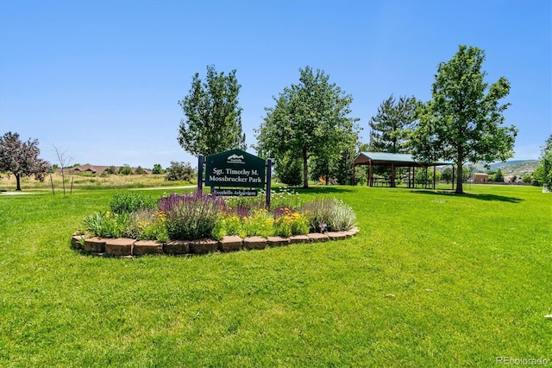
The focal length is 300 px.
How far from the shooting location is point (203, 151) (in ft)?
73.5

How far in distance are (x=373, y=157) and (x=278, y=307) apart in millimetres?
24774

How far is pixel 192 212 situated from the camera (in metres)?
5.06

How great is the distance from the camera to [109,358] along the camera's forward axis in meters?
2.52

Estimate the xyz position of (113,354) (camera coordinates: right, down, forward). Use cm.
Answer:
(-141, 147, 256)

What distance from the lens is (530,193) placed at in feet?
74.5

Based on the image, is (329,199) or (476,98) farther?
(476,98)

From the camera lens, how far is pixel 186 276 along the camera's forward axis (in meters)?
4.01

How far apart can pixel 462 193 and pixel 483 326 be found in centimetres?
1896

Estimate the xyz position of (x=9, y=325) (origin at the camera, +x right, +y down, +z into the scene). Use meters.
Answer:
(-2.63, 1.39, 2.93)

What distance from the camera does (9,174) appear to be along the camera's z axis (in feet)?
93.5

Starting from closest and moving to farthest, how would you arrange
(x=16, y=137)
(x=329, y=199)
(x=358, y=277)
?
(x=358, y=277) → (x=329, y=199) → (x=16, y=137)

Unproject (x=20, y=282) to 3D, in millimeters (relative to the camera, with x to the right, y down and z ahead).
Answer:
(-3282, 1267, 3805)

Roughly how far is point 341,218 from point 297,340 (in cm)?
392

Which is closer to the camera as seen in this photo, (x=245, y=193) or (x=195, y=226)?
(x=195, y=226)

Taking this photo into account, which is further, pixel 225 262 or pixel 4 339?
pixel 225 262

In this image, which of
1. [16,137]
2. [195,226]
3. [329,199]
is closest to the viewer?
[195,226]

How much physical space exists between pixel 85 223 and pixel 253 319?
13.8ft

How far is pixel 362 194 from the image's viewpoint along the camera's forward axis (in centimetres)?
1525

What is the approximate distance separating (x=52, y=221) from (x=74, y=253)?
3.34 m

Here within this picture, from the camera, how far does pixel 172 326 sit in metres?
2.98

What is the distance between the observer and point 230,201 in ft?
24.0

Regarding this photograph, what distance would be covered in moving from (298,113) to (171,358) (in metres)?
17.7
